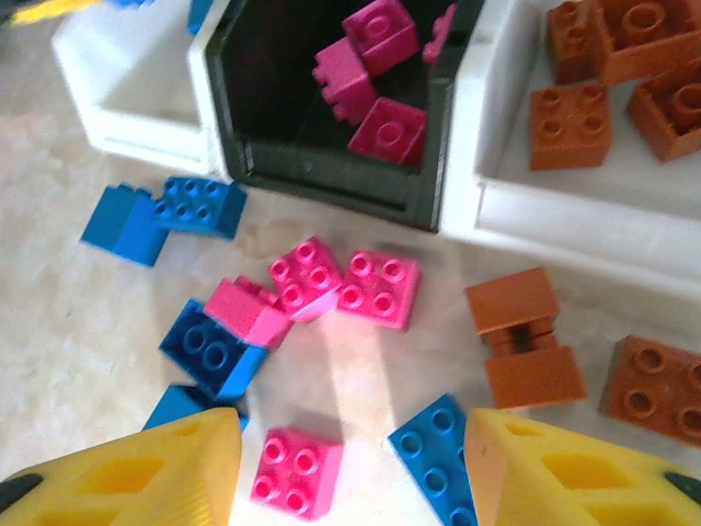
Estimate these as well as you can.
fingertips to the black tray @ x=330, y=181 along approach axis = 135 mm
